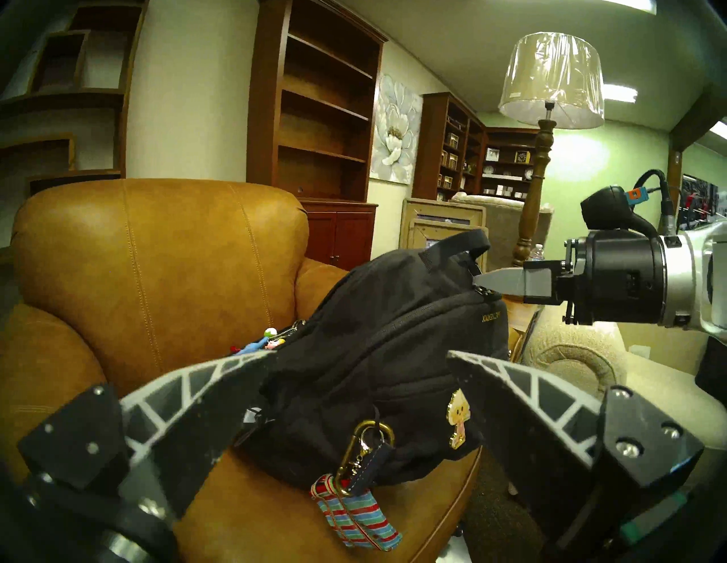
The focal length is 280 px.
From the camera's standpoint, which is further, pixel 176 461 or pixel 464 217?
pixel 464 217

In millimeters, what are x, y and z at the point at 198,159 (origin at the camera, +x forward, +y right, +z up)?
(1485, -946, 696)

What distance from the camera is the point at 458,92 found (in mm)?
3439

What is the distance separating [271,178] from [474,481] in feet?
5.389

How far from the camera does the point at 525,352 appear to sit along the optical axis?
0.724 m

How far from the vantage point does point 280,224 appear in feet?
2.694

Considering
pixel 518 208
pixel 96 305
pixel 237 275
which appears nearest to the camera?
pixel 96 305

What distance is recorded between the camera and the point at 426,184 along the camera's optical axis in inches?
125.63

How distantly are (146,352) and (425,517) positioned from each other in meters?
0.602

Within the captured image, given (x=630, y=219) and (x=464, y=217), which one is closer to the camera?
(x=630, y=219)

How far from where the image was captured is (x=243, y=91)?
155.2cm

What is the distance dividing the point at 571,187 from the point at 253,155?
4233mm

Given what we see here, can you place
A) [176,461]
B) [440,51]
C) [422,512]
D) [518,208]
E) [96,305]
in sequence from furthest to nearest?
1. [440,51]
2. [518,208]
3. [96,305]
4. [422,512]
5. [176,461]

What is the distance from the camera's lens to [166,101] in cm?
124.5

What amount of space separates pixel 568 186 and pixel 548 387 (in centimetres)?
482.4

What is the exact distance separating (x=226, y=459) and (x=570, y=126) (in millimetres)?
1449

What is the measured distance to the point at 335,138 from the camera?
2193 millimetres

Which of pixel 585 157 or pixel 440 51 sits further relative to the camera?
pixel 585 157

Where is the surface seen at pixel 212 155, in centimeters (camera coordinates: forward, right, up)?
(153.9, -88.7, 74.1)

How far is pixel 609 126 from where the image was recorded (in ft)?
10.149

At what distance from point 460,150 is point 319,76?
2.282m

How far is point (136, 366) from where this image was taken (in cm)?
50.3

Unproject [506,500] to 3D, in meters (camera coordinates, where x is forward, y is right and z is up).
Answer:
(0.807, 0.499, -0.761)
